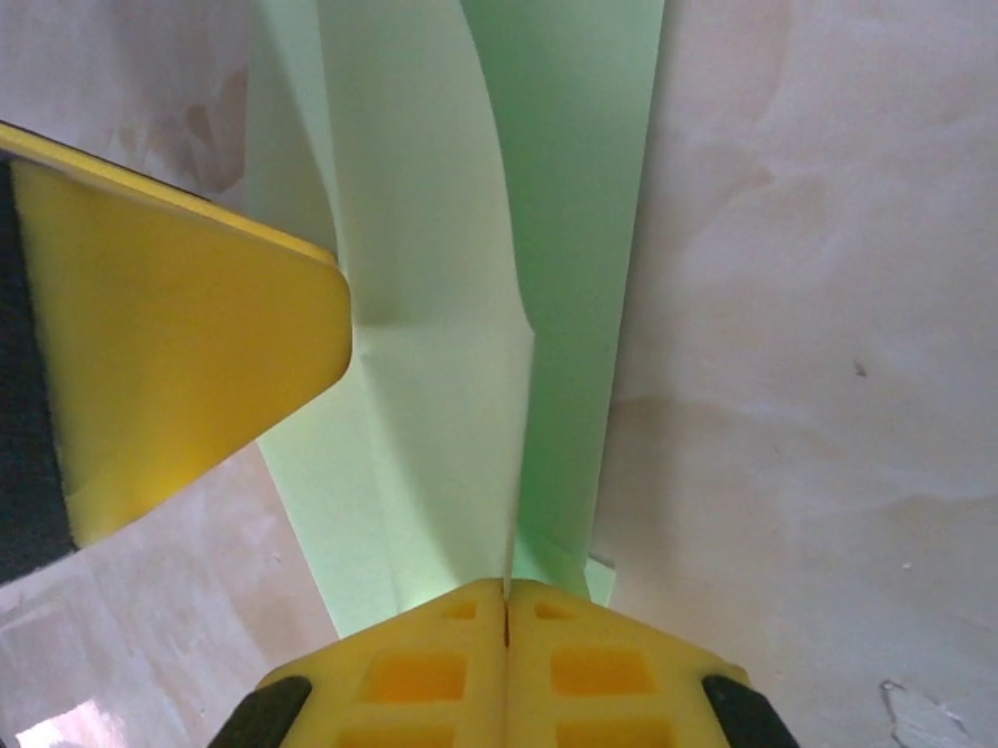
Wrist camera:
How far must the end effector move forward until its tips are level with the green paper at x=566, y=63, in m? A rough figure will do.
0.03 m
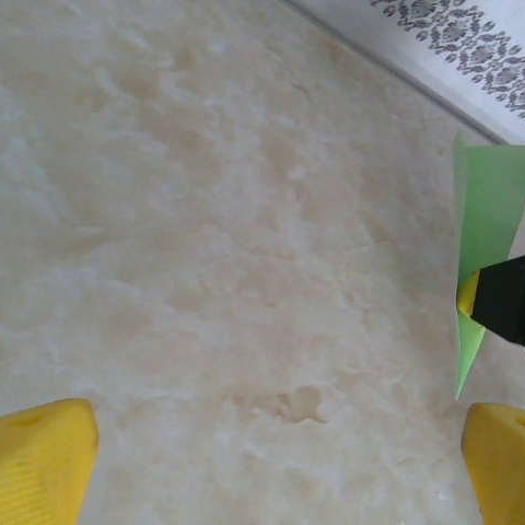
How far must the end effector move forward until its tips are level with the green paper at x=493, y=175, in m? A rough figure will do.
0.24 m
